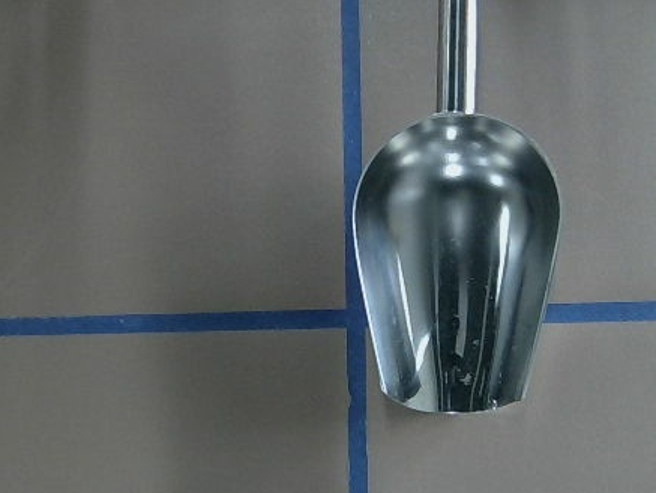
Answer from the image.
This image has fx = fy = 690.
Input: please estimate depth for the metal scoop at pixel <458, 256>
Use centimetres. Number only. It may not be in the frame, in which case answer "skip".
Output: 32.9
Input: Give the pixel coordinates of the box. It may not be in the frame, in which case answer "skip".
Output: skip
